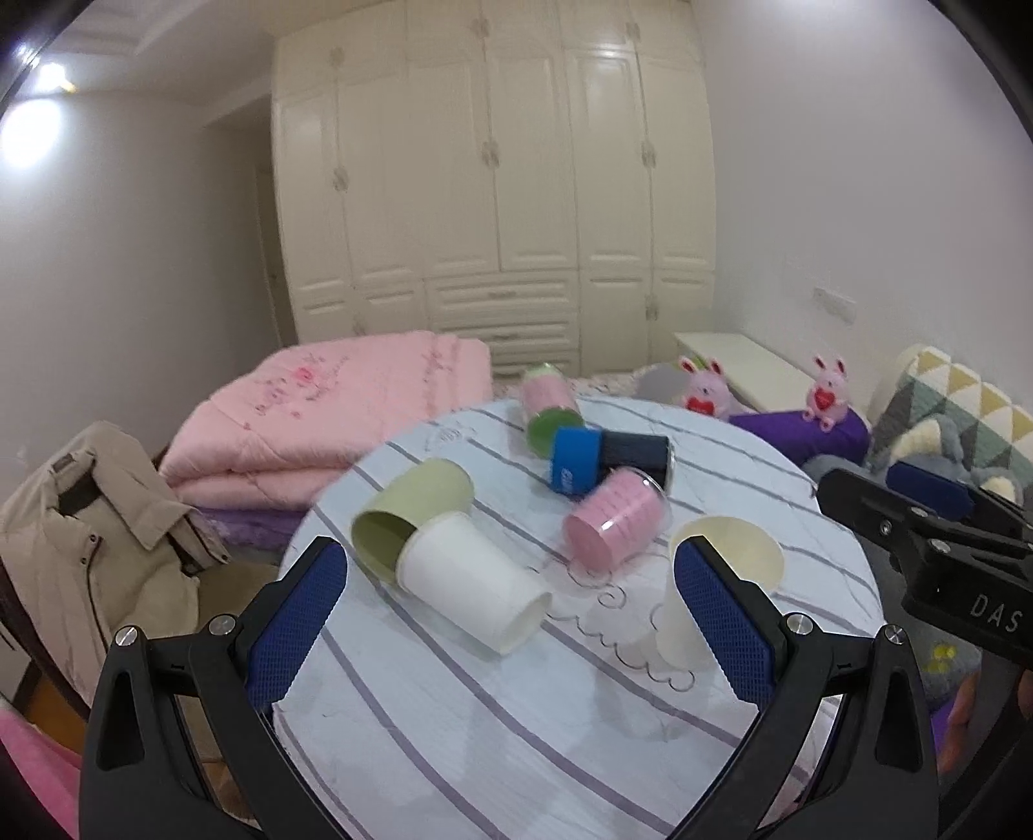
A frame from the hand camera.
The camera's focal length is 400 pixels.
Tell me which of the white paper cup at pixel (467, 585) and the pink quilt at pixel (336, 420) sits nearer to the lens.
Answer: The white paper cup.
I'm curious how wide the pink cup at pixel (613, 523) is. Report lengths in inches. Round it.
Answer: Close to 3 inches.
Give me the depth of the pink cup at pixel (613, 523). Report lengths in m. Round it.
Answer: That's 0.27 meters.
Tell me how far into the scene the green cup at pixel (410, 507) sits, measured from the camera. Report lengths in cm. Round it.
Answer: It's roughly 27 centimeters from the lens.
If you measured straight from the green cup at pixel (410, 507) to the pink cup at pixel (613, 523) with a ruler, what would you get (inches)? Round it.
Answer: About 6 inches.
